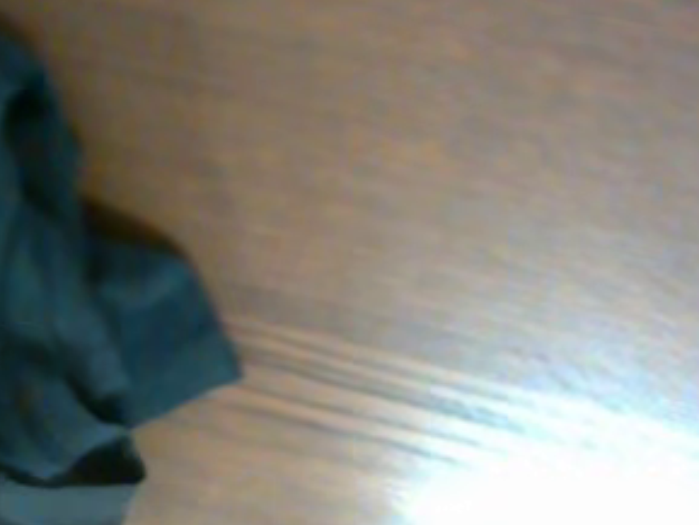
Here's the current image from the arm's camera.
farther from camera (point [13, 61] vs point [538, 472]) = Point [538, 472].
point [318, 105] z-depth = 10.8 inches.
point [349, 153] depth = 11.0 inches.
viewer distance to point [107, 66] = 10.5 inches.
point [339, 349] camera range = 11.6 inches.
